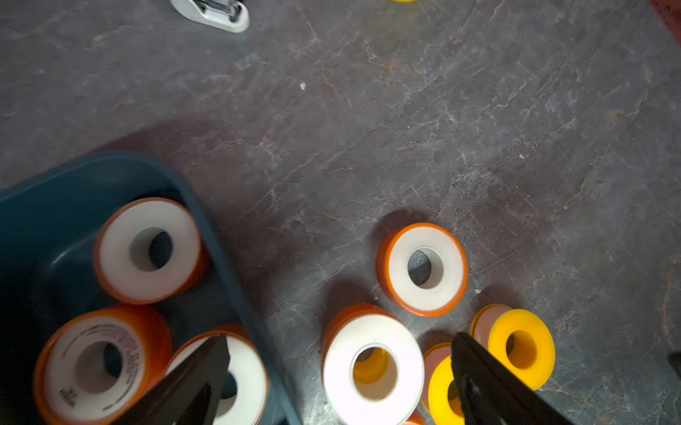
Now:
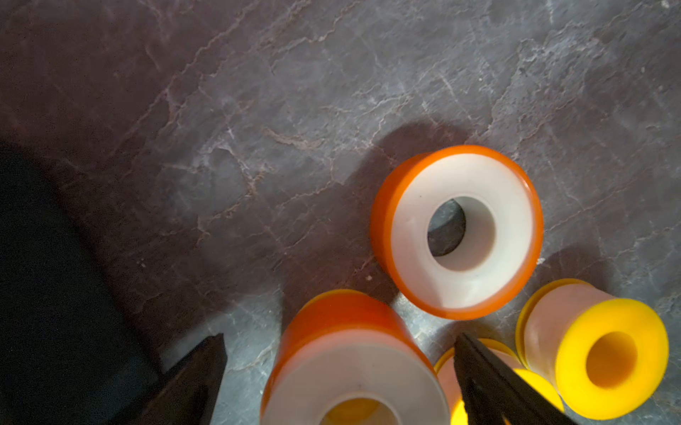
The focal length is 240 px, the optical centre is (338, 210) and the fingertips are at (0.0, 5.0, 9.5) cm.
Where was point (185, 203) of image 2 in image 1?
[274, 249]
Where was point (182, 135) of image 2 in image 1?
[277, 213]
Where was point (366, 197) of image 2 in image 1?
[373, 249]
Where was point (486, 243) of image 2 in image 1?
[440, 275]
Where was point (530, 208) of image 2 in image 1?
[461, 256]
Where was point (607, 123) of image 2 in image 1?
[503, 213]
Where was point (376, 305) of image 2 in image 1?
[381, 309]
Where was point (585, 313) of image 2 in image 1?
[500, 317]
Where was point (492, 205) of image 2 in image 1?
[440, 254]
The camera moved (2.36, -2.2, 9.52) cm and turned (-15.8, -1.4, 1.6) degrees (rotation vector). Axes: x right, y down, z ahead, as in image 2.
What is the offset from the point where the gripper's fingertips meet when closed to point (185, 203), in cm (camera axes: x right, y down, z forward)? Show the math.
Same point in image 1: (274, 249)
Lens distortion: small
Without the rotation = (274, 249) rotated by (15.8, 1.4, -1.6) degrees = (281, 184)
Parallax in x = 281 - 185 = 96 px
Pixels from centre = 281 - 338 = -57 px
Depth = (focal length * move right - pixels from centre * move ahead) / parallax = (240 * 2.36 - (-57) * 9.52) / 96 = (566.4 - (-542.64)) / 96 = 1109.04 / 96 = 11.6 cm
Right of the camera = (x - centre x) * depth / focal length = (185 - 338) * 11.6 / 240 = -7.4 cm
Down from the camera = (y - centre y) * depth / focal length = (203 - 210) * 11.6 / 240 = -0.3 cm
From the fingertips = (right, down, depth) - fingertips = (-7.4, -0.3, 11.6) - (0.0, 5.0, 9.5) = (-7.4, -5.3, 2.1) cm
Would the fingertips close on that exact spot? no
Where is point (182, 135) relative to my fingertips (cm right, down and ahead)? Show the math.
Same point in image 1: (277, 213)
Lens distortion: small
Without the rotation = (277, 213) rotated by (15.8, 1.4, -1.6) degrees = (280, 147)
Parallax in x = 280 - 182 = 98 px
Pixels from centre = 280 - 338 = -58 px
Depth = (focal length * move right - pixels from centre * move ahead) / parallax = (240 * 2.36 - (-58) * 9.52) / 98 = (566.4 - (-552.16)) / 98 = 1118.56 / 98 = 11.4 cm
Right of the camera ~ -7.4 cm
Down from the camera ~ -3.3 cm
From the fingertips = (right, down, depth) - fingertips = (-7.4, -3.3, 11.4) - (0.0, 5.0, 9.5) = (-7.4, -8.3, 1.9) cm
Would the fingertips close on that exact spot? no
